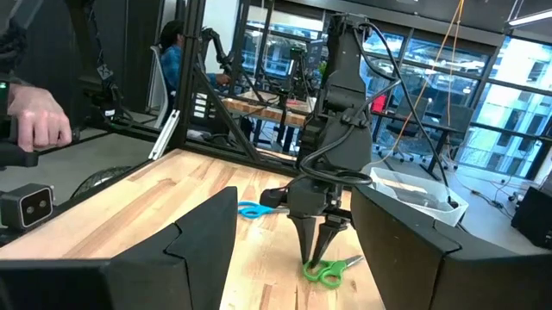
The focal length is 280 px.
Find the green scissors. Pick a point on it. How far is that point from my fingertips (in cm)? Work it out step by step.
Where the fingertips would meet: at (302, 200), depth ≈ 10.9 cm
Green scissors: at (334, 268), depth ≈ 42.6 cm
Ahead = object depth − fingertip depth = 42.6 − 10.9 = 31.7 cm
Right of the fingertips ≈ 7.9 cm
Down from the fingertips ≈ 15.7 cm
Total distance = √(ahead² + right² + down²) = √(31.7² + 7.9² + 15.7²) = 36.2 cm
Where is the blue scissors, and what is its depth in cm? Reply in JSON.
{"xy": [252, 212], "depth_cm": 53.7}
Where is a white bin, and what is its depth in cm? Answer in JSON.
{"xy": [423, 193], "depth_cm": 75.0}
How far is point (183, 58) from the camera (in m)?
0.709
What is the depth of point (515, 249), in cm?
254.8
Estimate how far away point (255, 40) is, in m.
3.708
